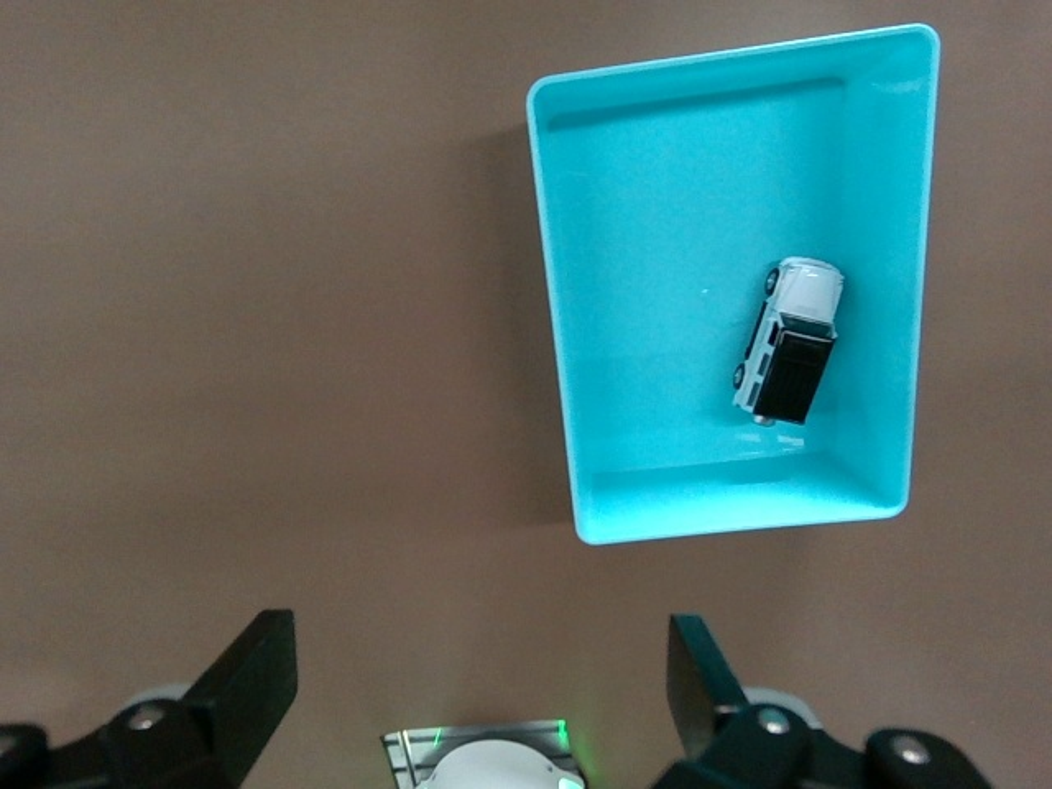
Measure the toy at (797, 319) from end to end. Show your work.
True span ≈ 13.3 cm
Edges: (761, 424), (818, 260)
Apparent span = sqrt((818 - 761)^2 + (424 - 260)^2) = 174 px
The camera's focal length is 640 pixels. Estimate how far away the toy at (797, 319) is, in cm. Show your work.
Distance from the camera = focal length * true span / apparent span = 640 * 13.3 / 174 = 48.9 cm
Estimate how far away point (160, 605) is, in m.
0.63
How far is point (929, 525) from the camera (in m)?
0.57
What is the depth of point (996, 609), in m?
0.60
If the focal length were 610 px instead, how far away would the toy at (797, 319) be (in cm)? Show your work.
Distance from the camera = focal length * true span / apparent span = 610 * 13.3 / 174 = 46.6 cm
